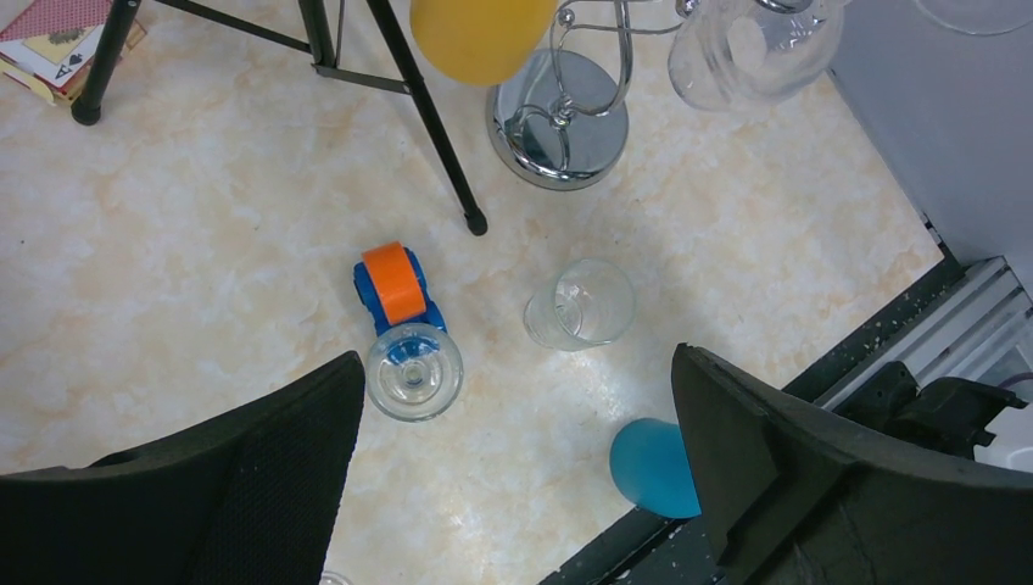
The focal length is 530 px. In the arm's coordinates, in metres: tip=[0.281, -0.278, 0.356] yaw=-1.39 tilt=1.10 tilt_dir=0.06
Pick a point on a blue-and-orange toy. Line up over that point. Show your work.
Blue-and-orange toy: at (389, 273)
Where the gripper would land: (454, 390)
Offset right in the image ≈ -0.050 m
Offset up in the image ≈ 0.089 m
Image right, in the arm's axes = (cos(yaw), sin(yaw)) = (cos(-1.39), sin(-1.39)) = (0.180, -0.984)
Image up, in the arm's axes = (-sin(yaw), cos(yaw)) = (0.984, 0.180)
Move = offset right × image right + offset up × image up = -0.050 × (0.180, -0.984) + 0.089 × (0.984, 0.180) = (0.079, 0.065) m
Target = tip + move = (0.281, -0.278) + (0.079, 0.065) = (0.360, -0.213) m
Distance to move = √(0.079² + 0.065²) = 0.102 m
Already lined up (within 0.02 m)? 0.102 ≥ 0.02, so no
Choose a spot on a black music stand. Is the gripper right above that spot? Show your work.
Black music stand: at (317, 48)
Where the gripper would land: (454, 390)
Offset right in the image ≈ -0.120 m
Offset up in the image ≈ 0.284 m
Image right, in the arm's axes = (cos(yaw), sin(yaw)) = (cos(-1.39), sin(-1.39)) = (0.180, -0.984)
Image up, in the arm's axes = (-sin(yaw), cos(yaw)) = (0.984, 0.180)
Move = offset right × image right + offset up × image up = -0.120 × (0.180, -0.984) + 0.284 × (0.984, 0.180) = (0.258, 0.169) m
Target = tip + move = (0.281, -0.278) + (0.258, 0.169) = (0.539, -0.109) m
Distance to move = √(0.258² + 0.169²) = 0.308 m
Lined up (within 0.02 m)? 0.308 ≥ 0.02, so no
